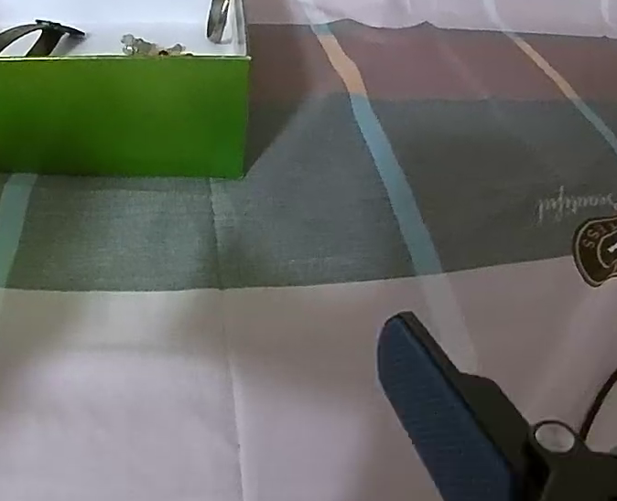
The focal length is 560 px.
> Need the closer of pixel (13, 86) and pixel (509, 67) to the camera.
Pixel (13, 86)
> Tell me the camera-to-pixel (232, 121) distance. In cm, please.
Around 27.4 cm
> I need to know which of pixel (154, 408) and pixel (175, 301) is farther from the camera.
Pixel (175, 301)
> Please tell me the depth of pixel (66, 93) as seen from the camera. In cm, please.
Around 24.7 cm
